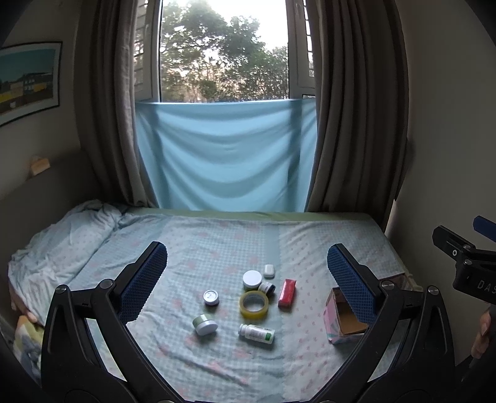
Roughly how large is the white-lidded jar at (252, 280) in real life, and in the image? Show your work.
Actual size ≈ 6.8 cm
Edge pixels: (242, 280), (262, 280)
Size in the image = 262 - 242 = 20 px
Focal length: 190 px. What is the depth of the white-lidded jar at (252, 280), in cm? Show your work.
Depth = focal length × actual size / size in the image = 190 × 6.8 / 20 = 64.6 cm
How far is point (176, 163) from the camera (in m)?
1.253
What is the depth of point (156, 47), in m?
0.901
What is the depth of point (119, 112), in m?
0.856
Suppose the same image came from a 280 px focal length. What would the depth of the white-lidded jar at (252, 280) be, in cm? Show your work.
Depth = focal length × actual size / size in the image = 280 × 6.8 / 20 = 95.2 cm
